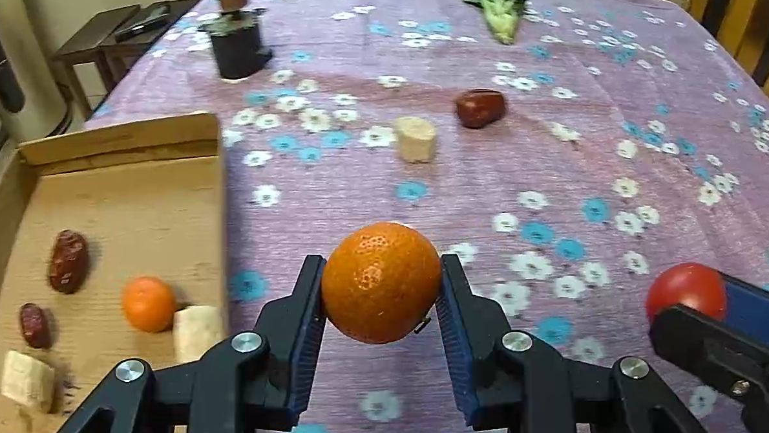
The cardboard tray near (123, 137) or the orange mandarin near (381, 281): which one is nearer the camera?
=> the orange mandarin
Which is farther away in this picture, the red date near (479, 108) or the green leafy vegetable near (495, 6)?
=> the green leafy vegetable
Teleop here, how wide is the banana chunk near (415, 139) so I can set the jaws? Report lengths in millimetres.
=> approx. 31 millimetres
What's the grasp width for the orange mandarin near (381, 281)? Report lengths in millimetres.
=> approx. 31 millimetres
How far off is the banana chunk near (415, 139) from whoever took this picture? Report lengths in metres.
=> approx. 0.293 metres
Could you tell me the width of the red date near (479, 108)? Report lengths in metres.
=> approx. 0.032 metres
